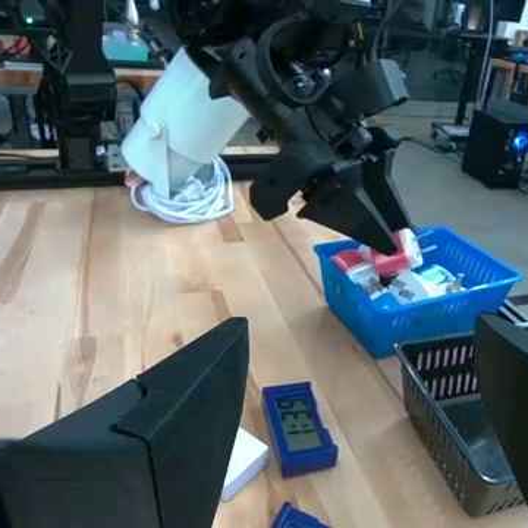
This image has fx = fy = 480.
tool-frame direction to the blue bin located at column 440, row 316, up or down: down
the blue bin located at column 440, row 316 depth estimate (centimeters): 38.2
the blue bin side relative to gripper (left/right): right
